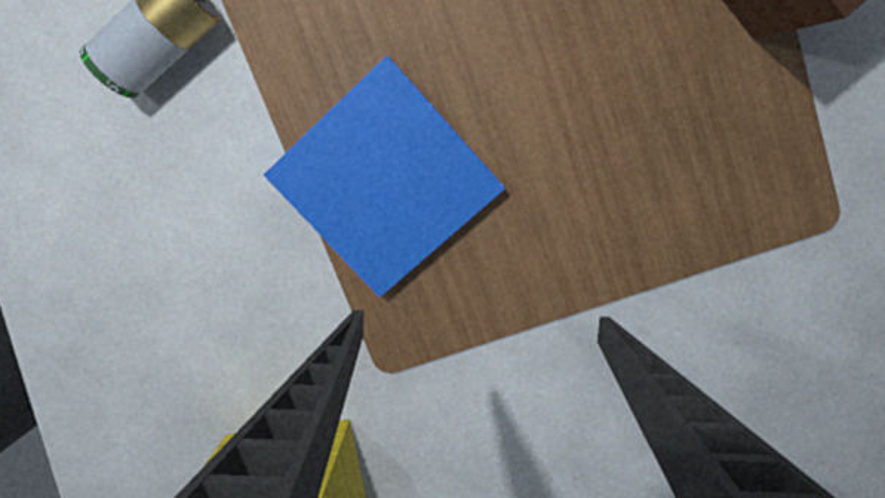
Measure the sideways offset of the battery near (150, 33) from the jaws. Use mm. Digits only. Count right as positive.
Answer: -122
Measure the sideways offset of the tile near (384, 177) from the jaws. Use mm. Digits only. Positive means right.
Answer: -34
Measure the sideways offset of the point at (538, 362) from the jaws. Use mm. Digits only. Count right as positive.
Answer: 36
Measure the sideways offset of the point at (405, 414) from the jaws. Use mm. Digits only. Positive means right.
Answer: -27
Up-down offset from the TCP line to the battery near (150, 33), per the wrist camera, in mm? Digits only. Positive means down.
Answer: -74
